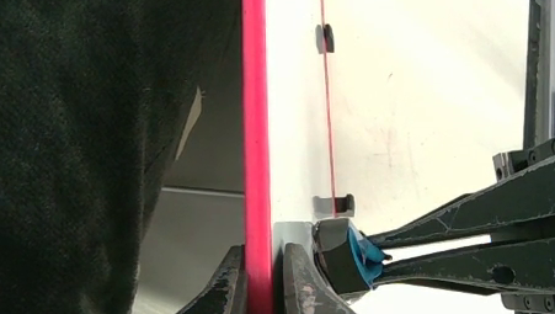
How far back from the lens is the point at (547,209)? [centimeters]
19.3cm

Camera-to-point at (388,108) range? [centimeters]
53.2cm

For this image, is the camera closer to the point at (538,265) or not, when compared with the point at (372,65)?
yes

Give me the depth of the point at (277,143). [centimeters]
43.9cm

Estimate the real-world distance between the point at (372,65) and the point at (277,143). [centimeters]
16.2cm

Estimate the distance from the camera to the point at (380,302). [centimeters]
44.1cm

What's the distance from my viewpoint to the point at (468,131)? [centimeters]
59.0cm

